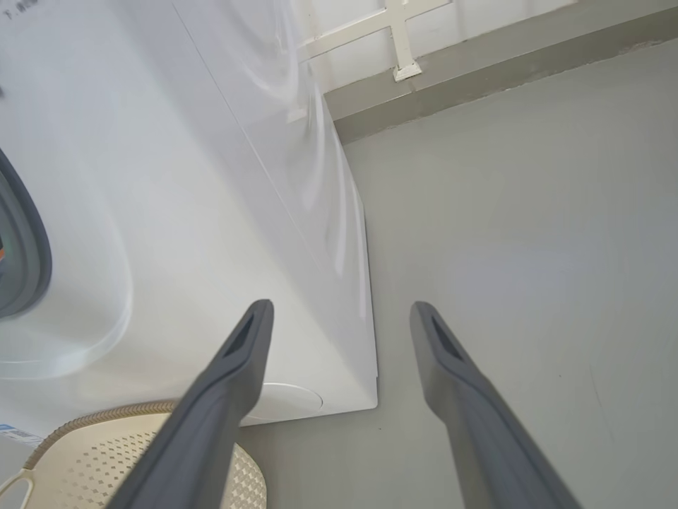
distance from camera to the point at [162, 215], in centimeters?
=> 19.6 centimeters.
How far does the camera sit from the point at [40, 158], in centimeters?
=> 19.0 centimeters.
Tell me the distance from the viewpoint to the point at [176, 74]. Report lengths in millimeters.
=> 156 millimeters.
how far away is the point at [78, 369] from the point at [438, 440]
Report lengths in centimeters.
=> 37.2 centimeters.
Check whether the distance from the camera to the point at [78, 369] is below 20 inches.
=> Yes.
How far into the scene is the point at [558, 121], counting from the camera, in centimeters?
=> 62.5 centimeters.
